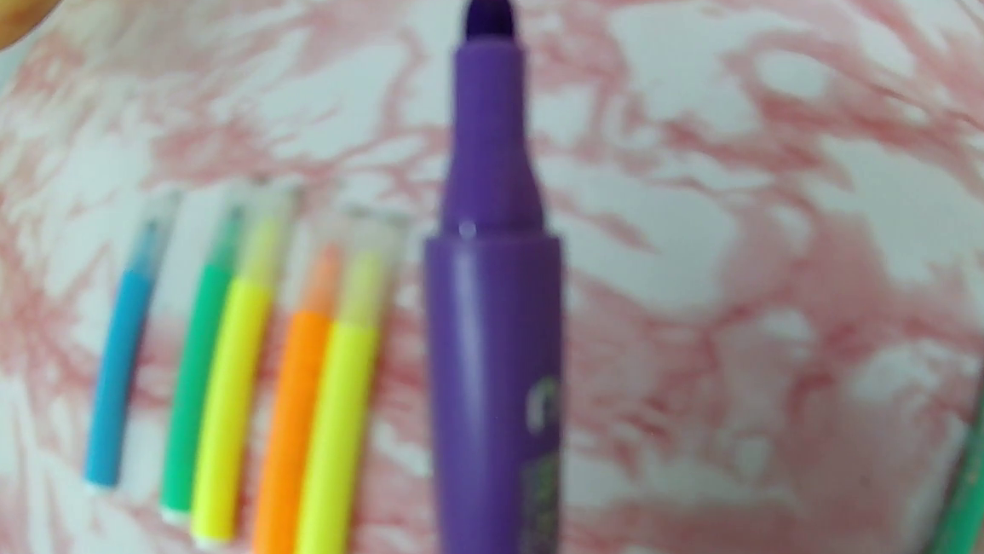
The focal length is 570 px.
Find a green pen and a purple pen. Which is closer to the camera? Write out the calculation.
Green pen: pixel (187, 412), depth ≈ 17.9 cm
Purple pen: pixel (494, 267), depth ≈ 5.5 cm
Depths: 5.5 < 17.9
Closer to the camera: purple pen
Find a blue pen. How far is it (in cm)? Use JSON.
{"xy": [138, 282], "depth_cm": 20.0}
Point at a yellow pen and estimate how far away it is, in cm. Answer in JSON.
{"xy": [225, 422], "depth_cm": 17.6}
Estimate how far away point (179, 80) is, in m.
0.237
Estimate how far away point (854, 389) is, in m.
0.153
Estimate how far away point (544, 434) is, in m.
0.059
